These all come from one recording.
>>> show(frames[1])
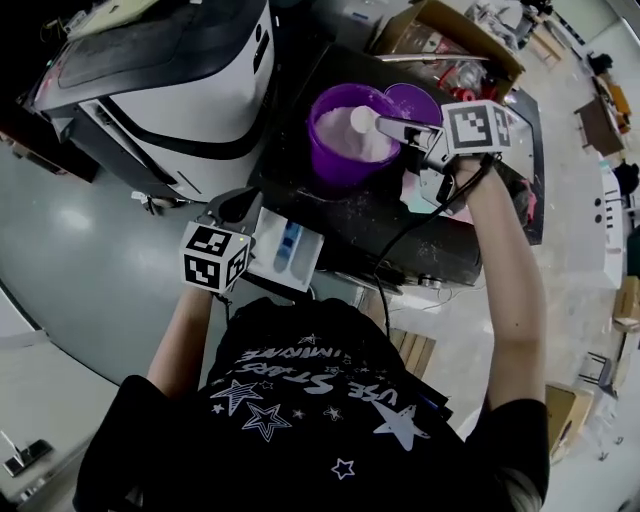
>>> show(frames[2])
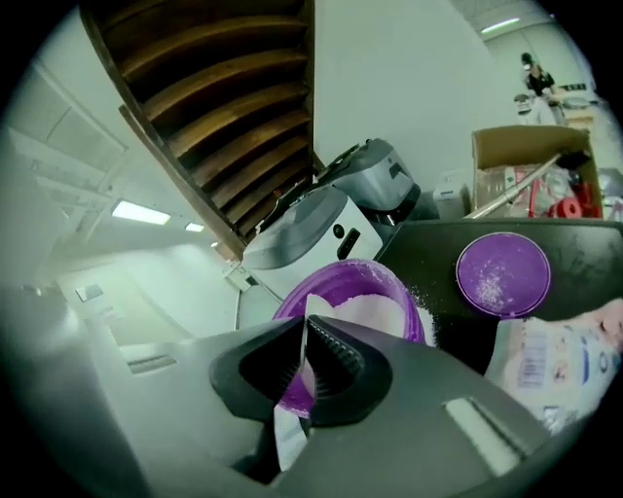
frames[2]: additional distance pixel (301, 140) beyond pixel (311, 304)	126.9 centimeters
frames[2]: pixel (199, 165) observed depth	82.7 centimeters
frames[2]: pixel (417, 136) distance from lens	75.1 centimeters
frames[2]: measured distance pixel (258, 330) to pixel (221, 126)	113.4 centimeters
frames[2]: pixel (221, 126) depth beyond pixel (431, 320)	50.5 centimeters
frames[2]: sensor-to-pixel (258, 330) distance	7.9 centimeters
